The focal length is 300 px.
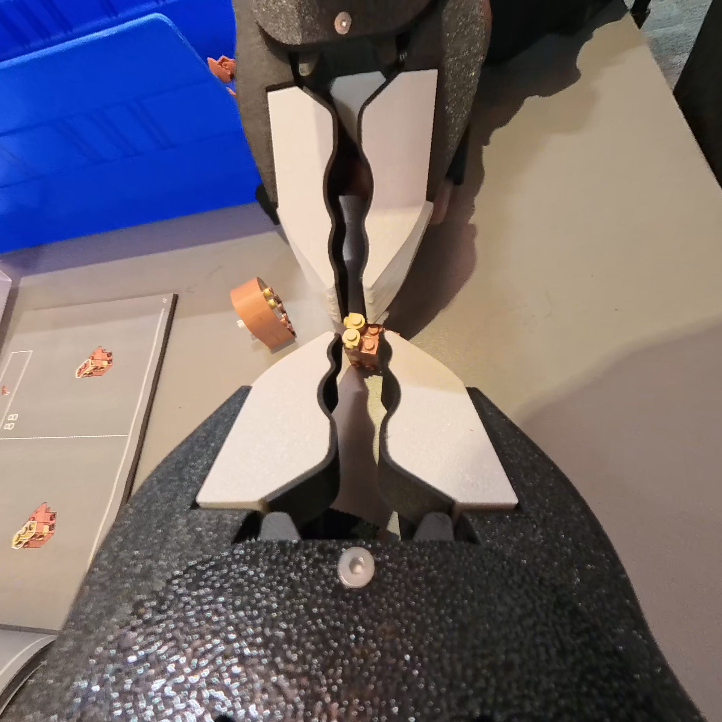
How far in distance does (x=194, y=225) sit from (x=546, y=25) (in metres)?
0.292

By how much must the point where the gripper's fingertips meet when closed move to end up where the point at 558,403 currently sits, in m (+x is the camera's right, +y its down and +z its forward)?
(0.093, 0.031, -0.002)

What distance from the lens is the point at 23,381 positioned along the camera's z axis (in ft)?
0.664

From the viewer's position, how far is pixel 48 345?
0.211m

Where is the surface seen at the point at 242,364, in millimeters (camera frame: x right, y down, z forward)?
(-70, 2, 179)

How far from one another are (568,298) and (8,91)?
0.294 metres

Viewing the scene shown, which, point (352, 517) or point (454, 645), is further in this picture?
point (352, 517)

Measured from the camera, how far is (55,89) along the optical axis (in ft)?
0.481

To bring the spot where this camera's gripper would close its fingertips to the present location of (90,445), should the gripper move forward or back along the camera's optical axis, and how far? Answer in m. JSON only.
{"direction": "forward", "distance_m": 0.032}

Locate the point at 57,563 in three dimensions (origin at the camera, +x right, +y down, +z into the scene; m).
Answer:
(-0.152, 0.102, 0.152)

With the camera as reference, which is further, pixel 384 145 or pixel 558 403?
pixel 558 403

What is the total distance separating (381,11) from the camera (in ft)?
0.330

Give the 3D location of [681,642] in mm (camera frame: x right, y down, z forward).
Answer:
(112, 99, 106)

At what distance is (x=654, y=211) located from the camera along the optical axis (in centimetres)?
16.5

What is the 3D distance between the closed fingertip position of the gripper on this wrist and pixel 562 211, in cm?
14.4

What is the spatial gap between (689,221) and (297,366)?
216 millimetres

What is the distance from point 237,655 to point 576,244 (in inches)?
8.35

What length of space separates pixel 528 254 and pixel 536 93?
13.7cm

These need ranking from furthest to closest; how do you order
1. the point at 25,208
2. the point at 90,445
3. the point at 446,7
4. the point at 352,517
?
the point at 25,208
the point at 90,445
the point at 352,517
the point at 446,7

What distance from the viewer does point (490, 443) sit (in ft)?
0.248

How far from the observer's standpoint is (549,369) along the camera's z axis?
0.147 m

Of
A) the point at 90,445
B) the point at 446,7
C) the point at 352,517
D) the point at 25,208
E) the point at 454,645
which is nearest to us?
the point at 454,645

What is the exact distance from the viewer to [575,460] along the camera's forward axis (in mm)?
132

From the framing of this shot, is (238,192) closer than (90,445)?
No

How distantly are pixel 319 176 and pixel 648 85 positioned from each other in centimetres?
24.0

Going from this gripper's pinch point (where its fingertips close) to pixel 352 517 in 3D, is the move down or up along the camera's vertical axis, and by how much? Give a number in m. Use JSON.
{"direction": "down", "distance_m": 0.083}

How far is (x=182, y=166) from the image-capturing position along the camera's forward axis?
19.3 centimetres
